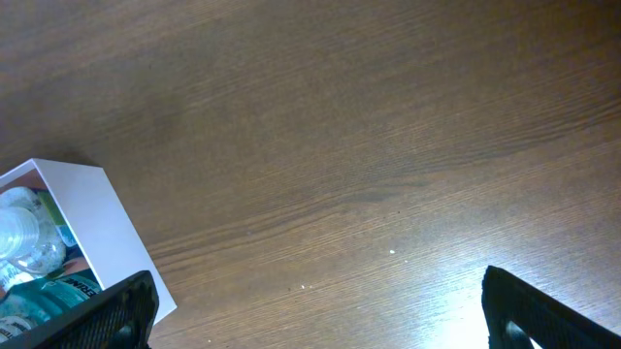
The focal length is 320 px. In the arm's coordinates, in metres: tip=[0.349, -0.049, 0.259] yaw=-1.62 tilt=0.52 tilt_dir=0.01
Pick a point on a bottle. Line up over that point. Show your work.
Bottle: pixel (42, 299)
Going straight down, the gripper lands at: (316, 226)
Gap right in the picture ≈ -0.227 m
Gap up in the picture ≈ -0.056 m
Picture right, in the arm's axes = (cos(yaw), sin(yaw)) = (cos(-1.62), sin(-1.62)) = (-0.049, -0.999)
Picture up, in the arm's axes = (-sin(yaw), cos(yaw)) = (0.999, -0.049)
Move = gap right * picture right + gap up * picture up = -0.227 * (-0.049, -0.999) + (-0.056) * (0.999, -0.049) = (-0.045, 0.230) m
Target = tip + move = (0.349, -0.049) + (-0.045, 0.230) = (0.304, 0.181) m
Distance to move = sqrt((-0.045)^2 + 0.230^2) = 0.234 m
Lined up already (within 0.02 m)? 0.234 >= 0.02, so no
